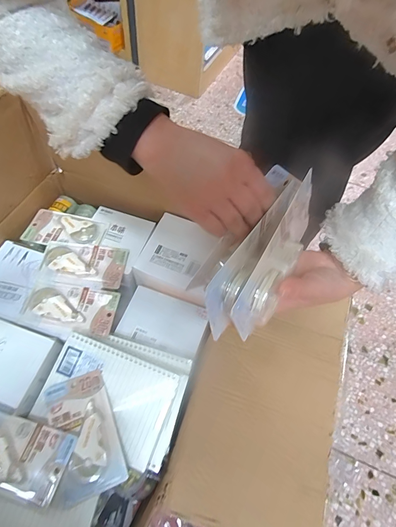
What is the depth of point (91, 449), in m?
0.451
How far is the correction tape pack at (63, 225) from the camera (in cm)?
65.7
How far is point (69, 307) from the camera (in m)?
0.554
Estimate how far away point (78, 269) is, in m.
0.599
